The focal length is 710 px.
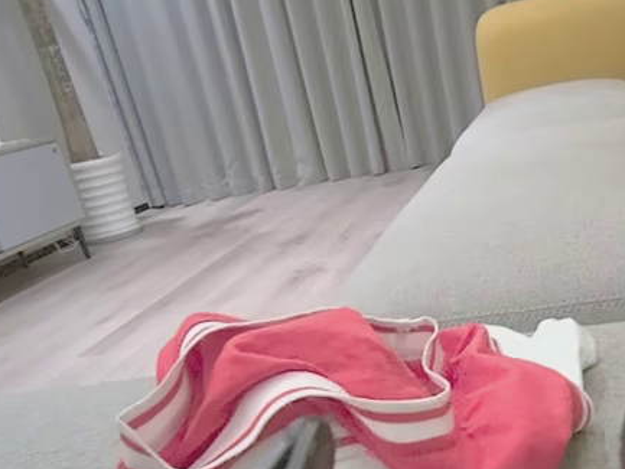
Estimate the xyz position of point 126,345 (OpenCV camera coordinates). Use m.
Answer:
(-0.481, 0.298, 1.991)

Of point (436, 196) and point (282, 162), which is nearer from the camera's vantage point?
point (436, 196)

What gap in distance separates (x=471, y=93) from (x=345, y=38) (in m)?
0.68

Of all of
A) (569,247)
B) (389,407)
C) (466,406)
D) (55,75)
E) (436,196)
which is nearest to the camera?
(389,407)

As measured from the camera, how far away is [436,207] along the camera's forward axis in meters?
1.02

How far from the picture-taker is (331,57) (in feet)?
12.88

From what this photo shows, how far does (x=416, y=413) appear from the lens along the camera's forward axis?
24.5cm

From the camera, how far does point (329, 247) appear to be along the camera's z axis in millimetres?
2547

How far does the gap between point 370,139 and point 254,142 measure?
2.076ft

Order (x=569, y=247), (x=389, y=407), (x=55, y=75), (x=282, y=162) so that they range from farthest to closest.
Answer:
1. (x=282, y=162)
2. (x=55, y=75)
3. (x=569, y=247)
4. (x=389, y=407)

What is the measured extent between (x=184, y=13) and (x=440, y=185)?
317.4 centimetres

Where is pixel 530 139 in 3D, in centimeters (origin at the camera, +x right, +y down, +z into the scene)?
(42.2, -19.0, 139.9)

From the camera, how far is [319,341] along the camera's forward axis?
10.98 inches

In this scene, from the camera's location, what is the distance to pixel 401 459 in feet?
0.80

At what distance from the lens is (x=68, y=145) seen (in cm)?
364.9

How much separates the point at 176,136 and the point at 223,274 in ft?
6.34

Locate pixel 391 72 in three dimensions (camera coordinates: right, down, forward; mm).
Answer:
(417, -811, 3855)

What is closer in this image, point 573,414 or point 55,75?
point 573,414

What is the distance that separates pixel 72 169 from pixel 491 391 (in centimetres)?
338.3

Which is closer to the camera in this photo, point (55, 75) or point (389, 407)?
point (389, 407)

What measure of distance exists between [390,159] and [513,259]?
3296mm

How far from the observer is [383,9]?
379.8cm

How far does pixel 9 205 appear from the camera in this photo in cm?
296.3
